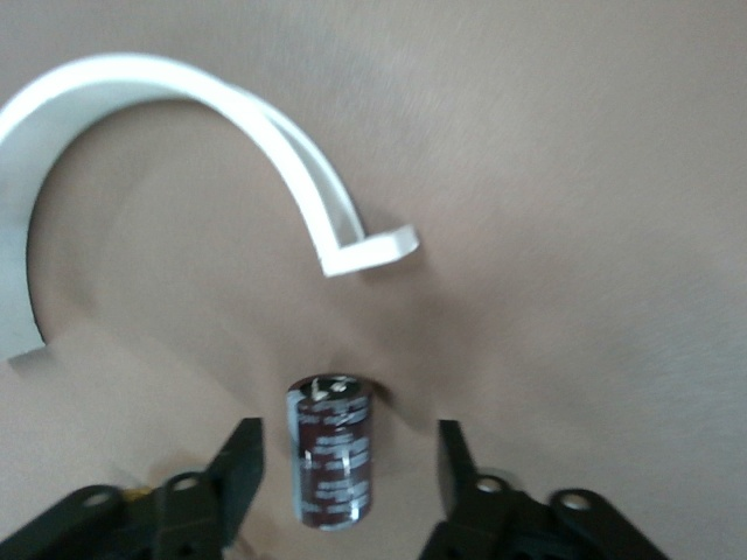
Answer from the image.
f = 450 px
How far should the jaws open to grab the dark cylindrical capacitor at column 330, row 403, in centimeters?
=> Looks like 2.7 cm.
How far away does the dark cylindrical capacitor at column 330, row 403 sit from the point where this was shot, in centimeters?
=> I'd estimate 15.3 cm.
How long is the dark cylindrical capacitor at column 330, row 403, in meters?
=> It measures roughly 0.052 m.
